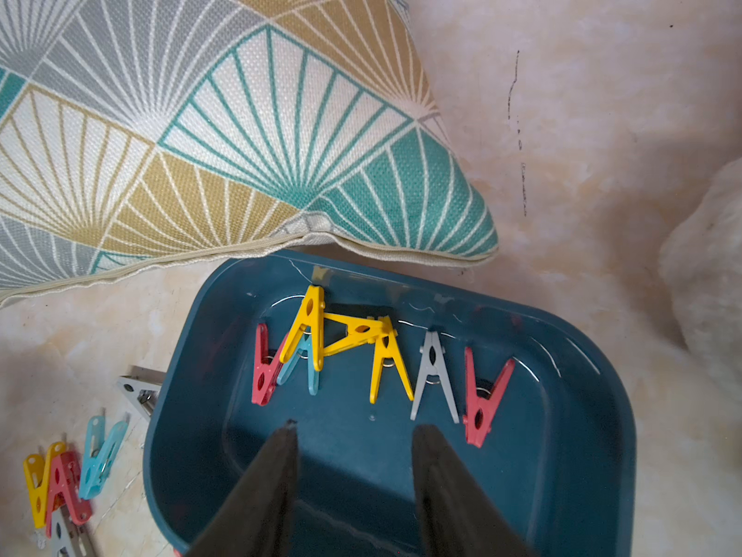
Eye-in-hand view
Measured against the claw, the storage box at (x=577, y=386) lies right.
Only counting the approach direction, the storage box is forward of the fingertip plane by 66 mm.
